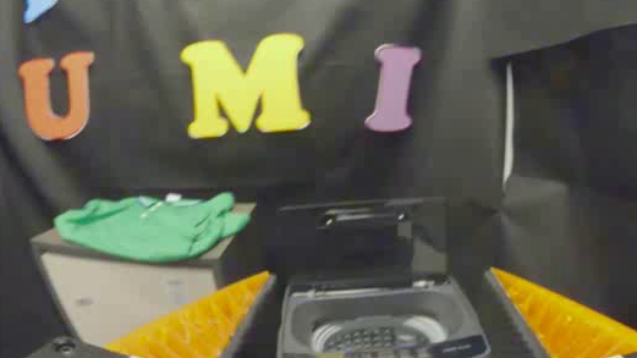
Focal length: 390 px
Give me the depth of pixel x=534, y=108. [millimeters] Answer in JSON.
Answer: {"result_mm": 940}
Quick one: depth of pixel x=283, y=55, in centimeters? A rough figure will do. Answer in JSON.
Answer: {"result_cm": 107}
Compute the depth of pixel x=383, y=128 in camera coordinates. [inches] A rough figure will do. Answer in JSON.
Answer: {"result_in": 47}
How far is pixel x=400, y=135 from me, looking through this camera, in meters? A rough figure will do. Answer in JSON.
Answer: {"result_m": 1.20}
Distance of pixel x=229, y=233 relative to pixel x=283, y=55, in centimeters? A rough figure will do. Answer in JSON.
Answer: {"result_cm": 64}
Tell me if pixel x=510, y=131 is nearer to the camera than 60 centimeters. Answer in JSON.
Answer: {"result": false}
